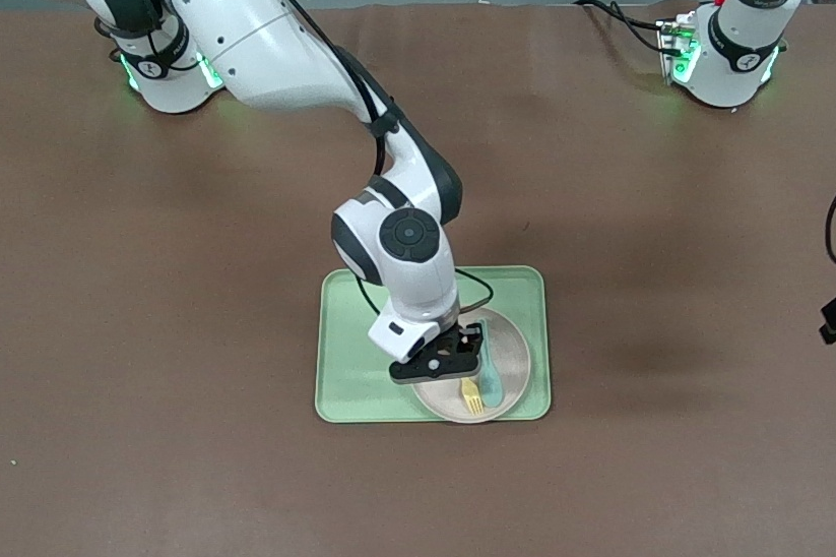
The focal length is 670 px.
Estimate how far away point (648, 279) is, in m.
1.16
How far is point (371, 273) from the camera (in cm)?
81.6
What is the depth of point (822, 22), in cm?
136.0
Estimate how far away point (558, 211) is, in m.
1.22
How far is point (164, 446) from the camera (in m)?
1.08
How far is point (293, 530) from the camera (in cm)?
102.8
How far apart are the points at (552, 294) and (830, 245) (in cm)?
50.5
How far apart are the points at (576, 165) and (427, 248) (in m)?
0.60
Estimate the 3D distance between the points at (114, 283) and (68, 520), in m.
0.40
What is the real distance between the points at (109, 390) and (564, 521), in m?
0.77
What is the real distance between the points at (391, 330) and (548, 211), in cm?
48.1
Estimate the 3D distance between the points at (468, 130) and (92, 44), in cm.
79.9
